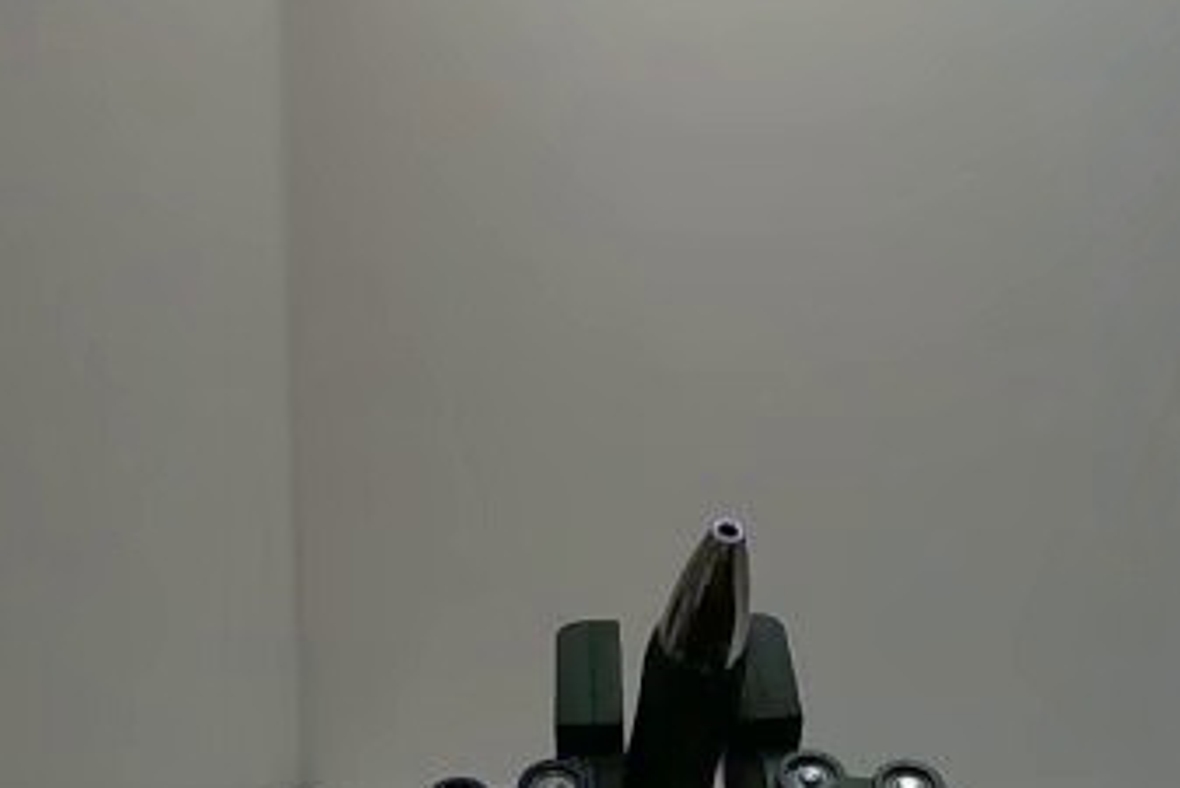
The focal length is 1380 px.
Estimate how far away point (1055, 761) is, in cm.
60.0
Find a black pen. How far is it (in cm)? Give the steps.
Pixel: (688, 695)
Endpoints: (633, 719), (726, 736)
Apparent size = sqrt((726 - 633)**2 + (736 - 719)**2) = 95 px
True size ~ 1.1 cm
Distance = focal length * true size / apparent size = 1380 * 1.1 / 95 = 16.0 cm
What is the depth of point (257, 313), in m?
0.928
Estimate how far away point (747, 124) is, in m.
0.699
